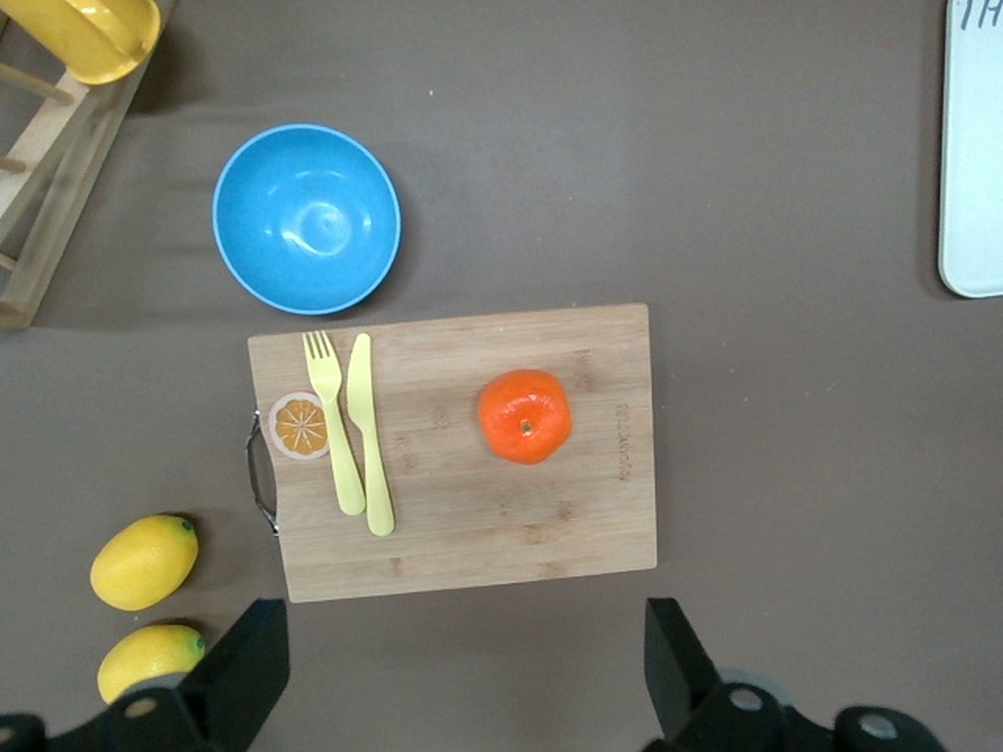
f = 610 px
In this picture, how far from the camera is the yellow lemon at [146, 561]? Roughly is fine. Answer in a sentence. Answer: The distance between the lens and the yellow lemon at [146, 561] is 48 centimeters.
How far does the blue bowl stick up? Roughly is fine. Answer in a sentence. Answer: The blue bowl rises 5 centimeters from the work surface.
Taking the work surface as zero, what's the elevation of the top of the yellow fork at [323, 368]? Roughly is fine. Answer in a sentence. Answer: Measured up from the work surface, the highest point of the yellow fork at [323, 368] is at 2 centimeters.
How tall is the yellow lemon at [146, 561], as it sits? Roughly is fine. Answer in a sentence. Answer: In this pose, the height of the yellow lemon at [146, 561] is 6 centimeters.
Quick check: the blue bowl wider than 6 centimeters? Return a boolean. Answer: True
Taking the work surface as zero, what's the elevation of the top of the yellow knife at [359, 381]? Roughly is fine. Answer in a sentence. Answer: Measured up from the work surface, the highest point of the yellow knife at [359, 381] is at 2 centimeters.
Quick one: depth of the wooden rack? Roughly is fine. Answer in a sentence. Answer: The estimated depth of the wooden rack from the camera is 45 centimeters.
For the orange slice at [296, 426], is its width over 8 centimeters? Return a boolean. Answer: False
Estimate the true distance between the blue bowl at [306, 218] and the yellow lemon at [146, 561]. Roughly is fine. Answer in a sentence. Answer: The blue bowl at [306, 218] and the yellow lemon at [146, 561] are 30 centimeters apart.
